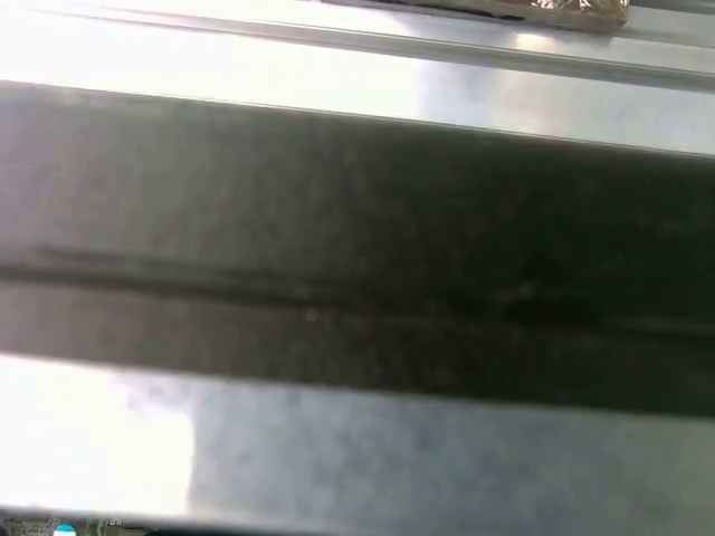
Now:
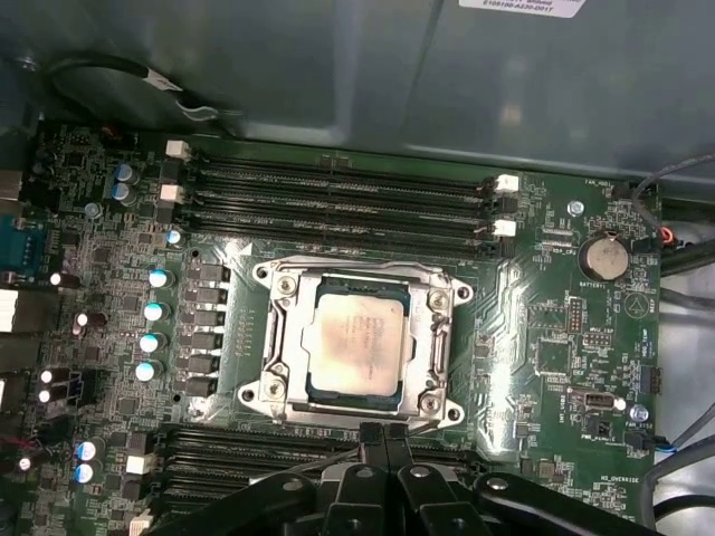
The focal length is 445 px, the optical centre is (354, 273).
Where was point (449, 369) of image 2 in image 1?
out of view
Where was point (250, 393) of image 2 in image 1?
out of view
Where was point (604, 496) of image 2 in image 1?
out of view
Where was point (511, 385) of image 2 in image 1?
out of view
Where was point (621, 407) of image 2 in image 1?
out of view
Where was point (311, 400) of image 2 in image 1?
out of view
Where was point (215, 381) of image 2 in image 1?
out of view
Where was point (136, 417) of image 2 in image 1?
out of view
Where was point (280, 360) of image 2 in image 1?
out of view
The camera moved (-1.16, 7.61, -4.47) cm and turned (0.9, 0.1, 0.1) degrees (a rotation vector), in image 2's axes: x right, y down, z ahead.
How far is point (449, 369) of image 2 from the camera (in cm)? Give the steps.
Same point in image 1: out of view, so can't triangulate
Depth ≈ 20.5 cm
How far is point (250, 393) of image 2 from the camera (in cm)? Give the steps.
Same point in image 1: out of view, so can't triangulate
Depth ≈ 20.1 cm
